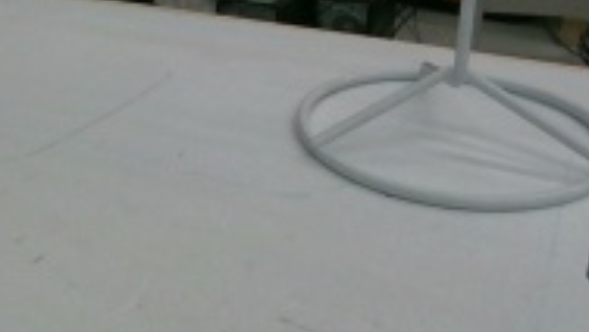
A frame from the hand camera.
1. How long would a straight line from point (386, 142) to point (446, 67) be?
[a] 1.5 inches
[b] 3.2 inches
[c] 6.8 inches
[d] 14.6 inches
[b] 3.2 inches
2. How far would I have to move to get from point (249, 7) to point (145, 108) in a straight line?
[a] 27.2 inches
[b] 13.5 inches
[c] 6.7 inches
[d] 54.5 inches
[d] 54.5 inches
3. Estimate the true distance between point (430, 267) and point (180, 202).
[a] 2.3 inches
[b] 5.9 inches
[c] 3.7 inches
[c] 3.7 inches
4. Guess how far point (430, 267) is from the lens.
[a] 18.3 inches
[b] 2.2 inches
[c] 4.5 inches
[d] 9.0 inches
[d] 9.0 inches
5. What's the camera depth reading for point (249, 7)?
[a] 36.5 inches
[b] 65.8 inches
[b] 65.8 inches
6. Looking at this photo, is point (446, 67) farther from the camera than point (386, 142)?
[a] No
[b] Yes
[b] Yes
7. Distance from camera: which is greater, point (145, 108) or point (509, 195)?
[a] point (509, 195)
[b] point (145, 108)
[b] point (145, 108)
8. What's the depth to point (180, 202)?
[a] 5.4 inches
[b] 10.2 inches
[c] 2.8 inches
[b] 10.2 inches
